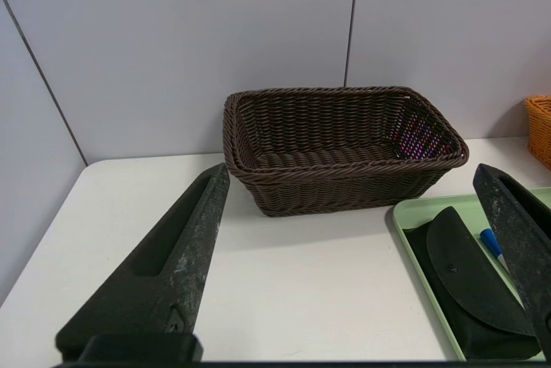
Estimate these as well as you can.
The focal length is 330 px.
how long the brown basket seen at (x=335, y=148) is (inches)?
11.5 in.
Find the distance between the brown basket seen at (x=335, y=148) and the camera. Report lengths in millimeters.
547 mm.
